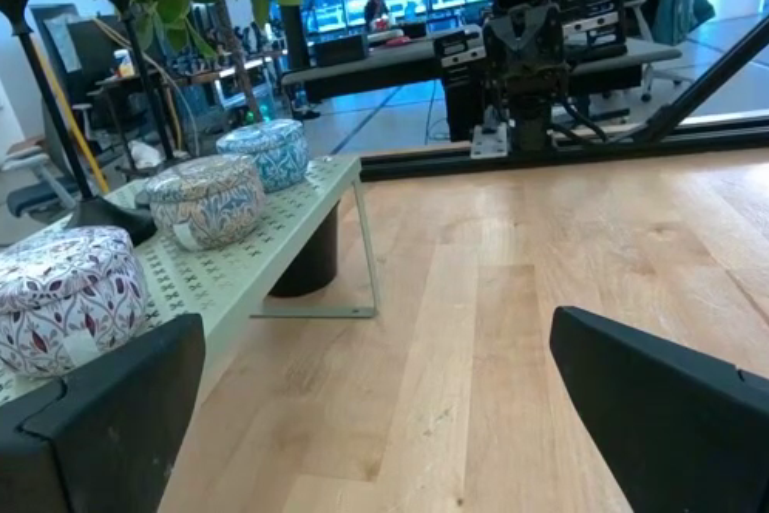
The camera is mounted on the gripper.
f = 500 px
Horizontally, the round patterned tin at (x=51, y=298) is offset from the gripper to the left.
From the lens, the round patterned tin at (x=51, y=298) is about 16.4 cm away.
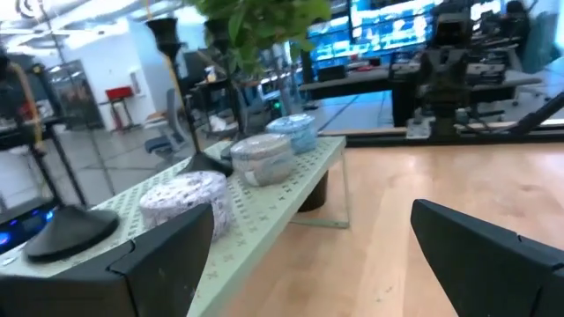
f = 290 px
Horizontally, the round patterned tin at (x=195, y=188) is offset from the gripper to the left.
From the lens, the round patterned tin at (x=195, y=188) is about 19.0 cm away.
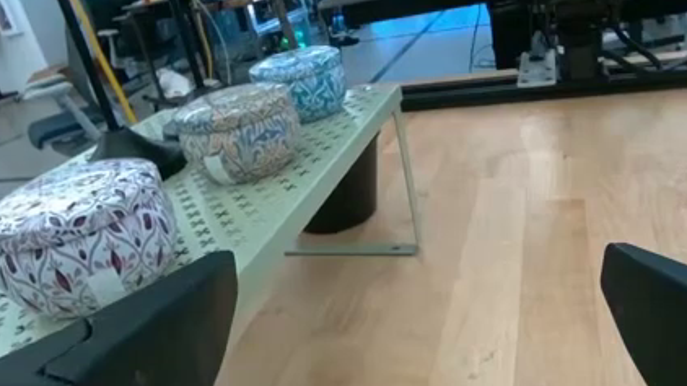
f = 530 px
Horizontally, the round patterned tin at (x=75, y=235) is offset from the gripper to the left.
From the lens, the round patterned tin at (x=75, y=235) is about 16.3 cm away.
